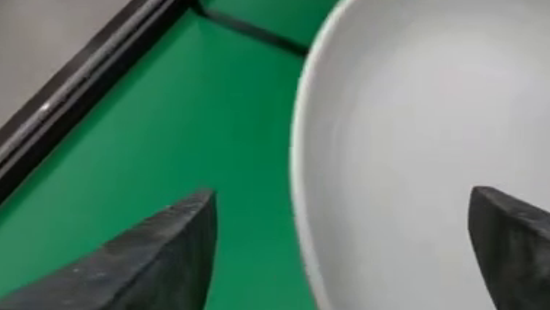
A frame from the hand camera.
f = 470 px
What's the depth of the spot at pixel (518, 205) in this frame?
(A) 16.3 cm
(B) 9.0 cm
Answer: B
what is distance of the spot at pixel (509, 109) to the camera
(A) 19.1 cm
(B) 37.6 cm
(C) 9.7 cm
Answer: A
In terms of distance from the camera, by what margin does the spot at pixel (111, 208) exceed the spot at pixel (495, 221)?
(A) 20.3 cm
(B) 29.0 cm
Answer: B
